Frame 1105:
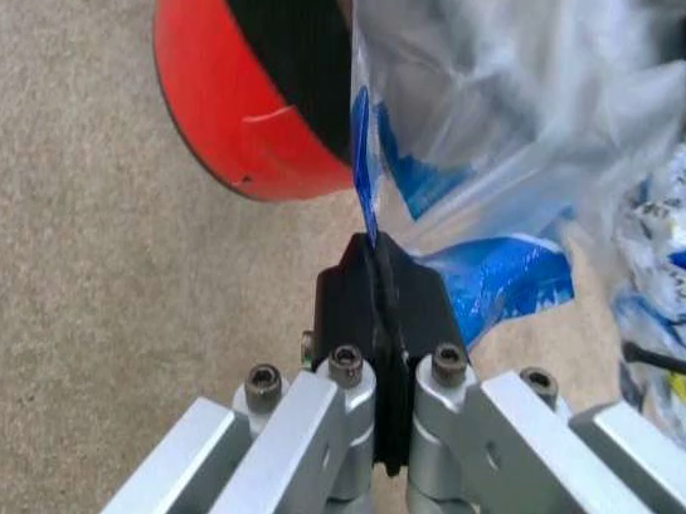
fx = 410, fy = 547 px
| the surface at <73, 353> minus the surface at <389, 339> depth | 23 cm |
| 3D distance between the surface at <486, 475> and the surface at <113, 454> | 35 cm |
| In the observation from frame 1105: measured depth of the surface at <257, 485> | 6 cm |
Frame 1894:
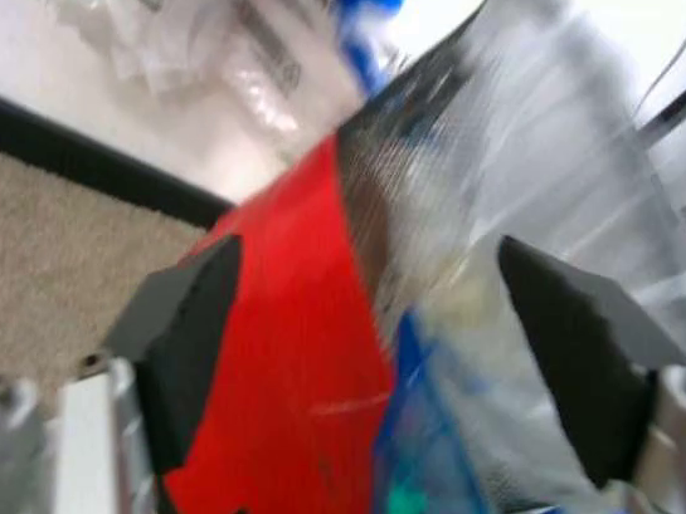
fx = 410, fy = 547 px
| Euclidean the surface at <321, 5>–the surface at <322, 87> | 6 cm |
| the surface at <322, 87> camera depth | 40 cm |
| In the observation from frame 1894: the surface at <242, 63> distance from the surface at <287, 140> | 7 cm |
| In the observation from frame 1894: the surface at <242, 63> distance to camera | 41 cm |
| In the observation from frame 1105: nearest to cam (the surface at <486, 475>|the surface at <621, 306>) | the surface at <486, 475> |
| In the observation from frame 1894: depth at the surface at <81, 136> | 44 cm |
